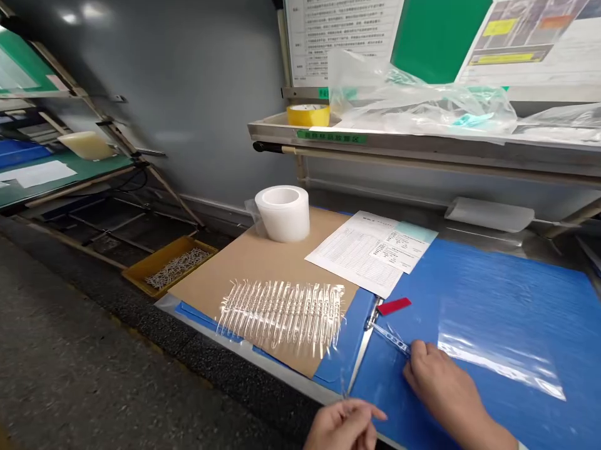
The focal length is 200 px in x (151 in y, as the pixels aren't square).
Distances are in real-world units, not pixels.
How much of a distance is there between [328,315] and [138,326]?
1.505 meters

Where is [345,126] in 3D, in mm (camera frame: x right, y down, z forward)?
(104, -299, 451)

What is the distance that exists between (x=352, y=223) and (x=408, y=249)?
0.564ft

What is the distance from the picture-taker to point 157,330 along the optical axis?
1207 millimetres

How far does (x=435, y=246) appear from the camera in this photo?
506 millimetres

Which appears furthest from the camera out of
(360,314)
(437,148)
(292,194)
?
(292,194)

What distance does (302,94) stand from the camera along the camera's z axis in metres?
0.468

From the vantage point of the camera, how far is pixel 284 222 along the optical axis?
48.0 centimetres

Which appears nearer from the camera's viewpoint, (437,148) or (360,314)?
(437,148)

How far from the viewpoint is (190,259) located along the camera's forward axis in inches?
62.68

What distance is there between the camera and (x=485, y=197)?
549mm

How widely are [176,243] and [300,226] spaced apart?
1443 mm

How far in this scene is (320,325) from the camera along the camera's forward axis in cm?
35.8

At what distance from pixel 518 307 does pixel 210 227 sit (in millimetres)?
1839

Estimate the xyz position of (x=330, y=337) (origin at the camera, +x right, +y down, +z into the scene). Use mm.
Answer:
(53, 262, 342)

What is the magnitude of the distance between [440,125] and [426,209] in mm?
432

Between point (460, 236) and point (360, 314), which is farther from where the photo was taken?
point (460, 236)

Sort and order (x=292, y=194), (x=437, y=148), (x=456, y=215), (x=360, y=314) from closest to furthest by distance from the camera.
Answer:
(x=437, y=148)
(x=360, y=314)
(x=292, y=194)
(x=456, y=215)

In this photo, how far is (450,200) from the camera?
590 mm

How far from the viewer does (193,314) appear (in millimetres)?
403

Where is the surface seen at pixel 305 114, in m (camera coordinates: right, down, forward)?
(0.011, -0.307, 0.415)

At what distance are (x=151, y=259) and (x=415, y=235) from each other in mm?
1700
